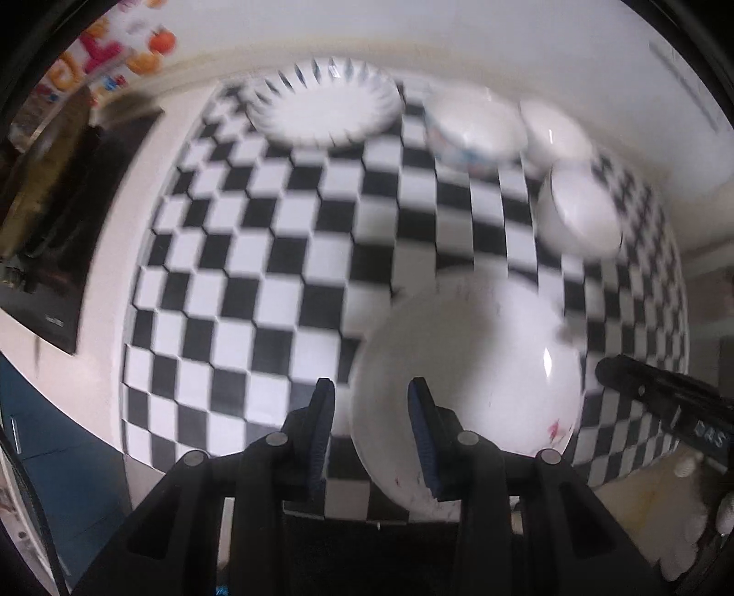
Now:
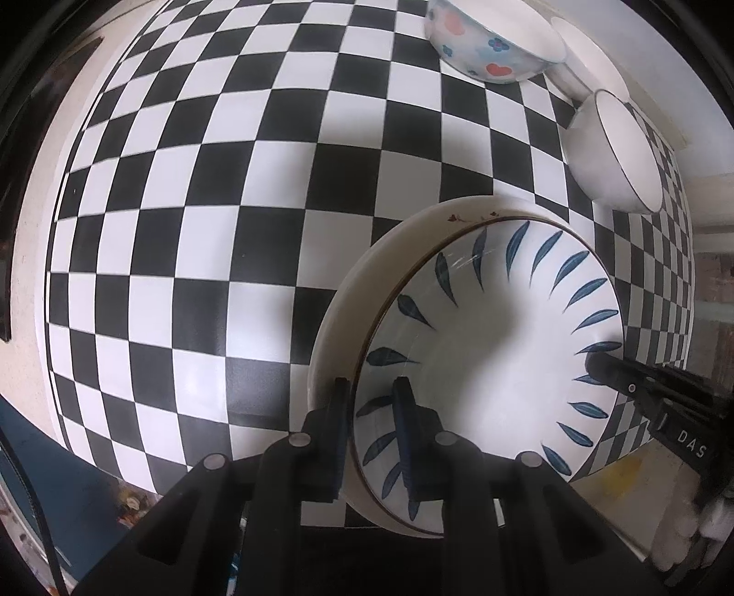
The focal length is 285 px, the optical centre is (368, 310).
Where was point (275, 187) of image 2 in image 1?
[324, 264]
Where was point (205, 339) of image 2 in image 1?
[275, 368]
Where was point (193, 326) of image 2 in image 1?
[266, 357]
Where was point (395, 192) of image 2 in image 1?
[404, 269]
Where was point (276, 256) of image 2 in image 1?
[327, 312]
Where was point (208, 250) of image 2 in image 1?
[279, 306]
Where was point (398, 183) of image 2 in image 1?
[407, 262]
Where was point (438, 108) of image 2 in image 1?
[433, 202]
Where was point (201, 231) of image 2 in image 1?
[273, 293]
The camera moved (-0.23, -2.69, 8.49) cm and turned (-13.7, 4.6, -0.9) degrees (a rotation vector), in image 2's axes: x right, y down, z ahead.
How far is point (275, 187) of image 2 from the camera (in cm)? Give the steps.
Same point in image 1: (324, 264)
Lens distortion: too large to triangulate
Depth by eye ~ 15.9 cm
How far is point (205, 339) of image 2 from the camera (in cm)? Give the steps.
Same point in image 1: (275, 368)
Lens distortion: too large to triangulate
Depth by eye ~ 15.7 cm
